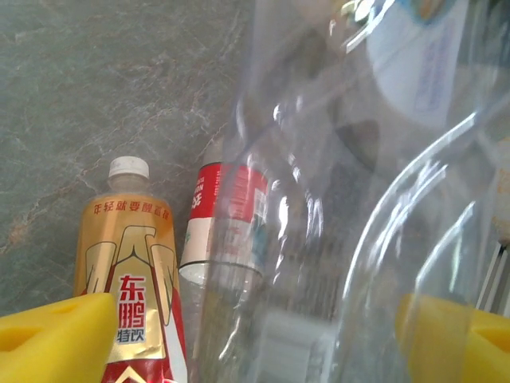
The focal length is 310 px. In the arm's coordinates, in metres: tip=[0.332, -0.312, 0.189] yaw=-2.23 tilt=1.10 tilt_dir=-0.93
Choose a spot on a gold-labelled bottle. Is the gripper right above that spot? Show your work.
Gold-labelled bottle: at (127, 263)
Going straight down, the gripper lands at: (167, 351)
Error right in the image ≈ -0.033 m
Error up in the image ≈ 0.047 m
Image right, in the arm's axes = (cos(yaw), sin(yaw)) = (cos(-2.23), sin(-2.23)) = (-0.612, -0.790)
Image up, in the arm's axes = (-sin(yaw), cos(yaw)) = (0.790, -0.612)
Move = error right × image right + error up × image up = -0.033 × (-0.612, -0.790) + 0.047 × (0.790, -0.612) = (0.057, -0.003) m
Goal = tip + move = (0.332, -0.312) + (0.057, -0.003) = (0.389, -0.315) m
Distance to move = √(0.057² + (-0.003)²) = 0.057 m
Lined up (within 0.02 m)? 0.057 ≥ 0.02, so no
